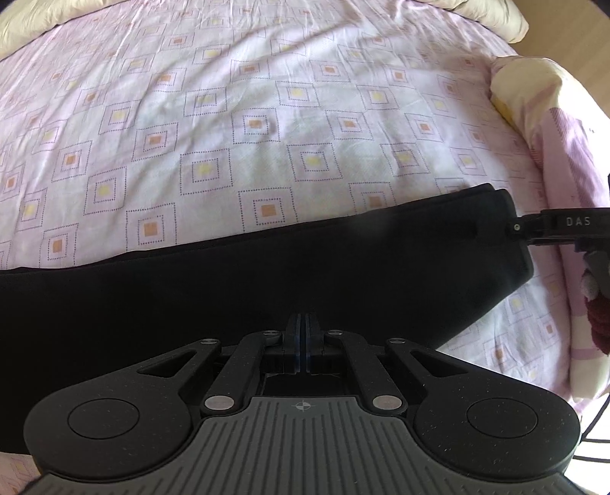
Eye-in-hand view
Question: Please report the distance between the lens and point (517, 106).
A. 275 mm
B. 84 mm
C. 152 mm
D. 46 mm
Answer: A.

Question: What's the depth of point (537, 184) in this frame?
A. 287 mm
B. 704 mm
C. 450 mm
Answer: A.

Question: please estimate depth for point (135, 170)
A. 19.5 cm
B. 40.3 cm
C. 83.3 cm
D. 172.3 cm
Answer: A.

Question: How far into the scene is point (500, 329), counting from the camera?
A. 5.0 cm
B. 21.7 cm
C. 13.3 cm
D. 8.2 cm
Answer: B.

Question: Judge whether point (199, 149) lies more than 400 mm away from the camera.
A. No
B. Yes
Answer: A.

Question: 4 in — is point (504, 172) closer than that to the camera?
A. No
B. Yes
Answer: A.

